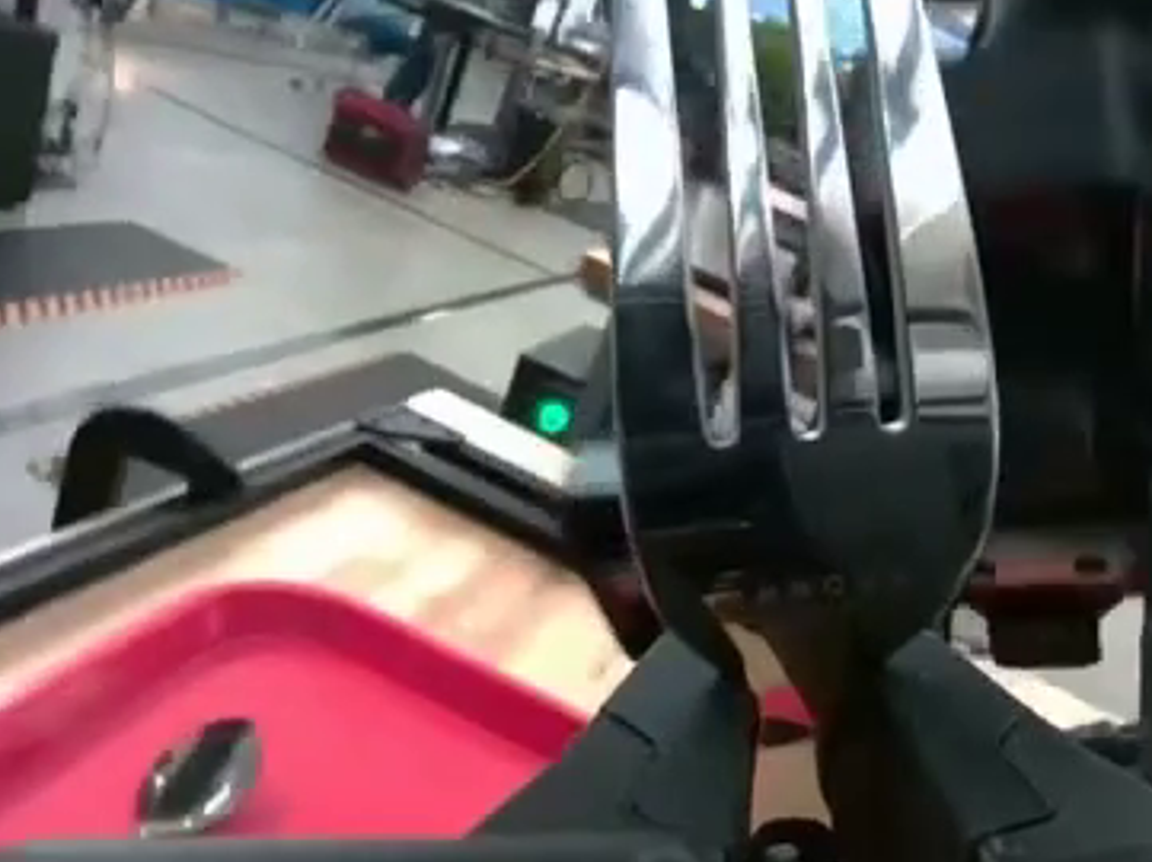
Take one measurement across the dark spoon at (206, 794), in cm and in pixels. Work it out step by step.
Actual size ≈ 3.7 cm
Opposite edges: (173, 747), (224, 820)
Apparent size = √((224 − 173)² + (820 − 747)²) = 89 px
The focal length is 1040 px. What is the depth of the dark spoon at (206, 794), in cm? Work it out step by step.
Distance = focal length × actual size / apparent size = 1040 × 3.7 / 89 = 43.2 cm
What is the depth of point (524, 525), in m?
0.719
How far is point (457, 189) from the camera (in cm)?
541.7
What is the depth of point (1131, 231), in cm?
18.5
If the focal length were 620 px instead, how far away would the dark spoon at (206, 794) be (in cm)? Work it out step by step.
Distance = focal length × actual size / apparent size = 620 × 3.7 / 89 = 25.8 cm
